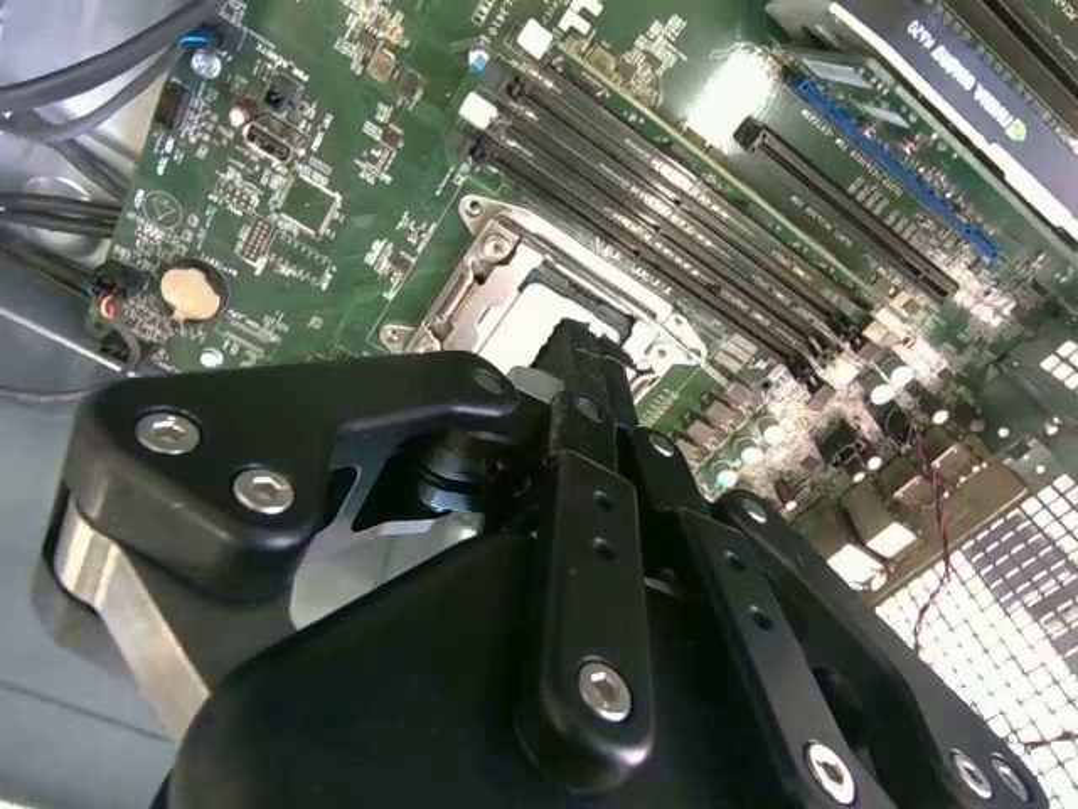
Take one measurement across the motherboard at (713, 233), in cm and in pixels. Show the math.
Physical span ≈ 30.6 cm
Opposite edges: (158, 107), (1064, 314)
Apparent span = √((1064 - 158)² + (314 - 107)²) = 929 px
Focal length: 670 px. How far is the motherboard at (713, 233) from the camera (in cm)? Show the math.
Distance = focal length × physical span / apparent span = 670 × 30.6 / 929 = 22.1 cm
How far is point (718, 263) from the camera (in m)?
0.222
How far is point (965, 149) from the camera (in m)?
0.138
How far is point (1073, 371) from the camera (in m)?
0.218
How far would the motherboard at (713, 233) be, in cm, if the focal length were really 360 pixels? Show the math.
Distance = focal length × physical span / apparent span = 360 × 30.6 / 929 = 11.9 cm
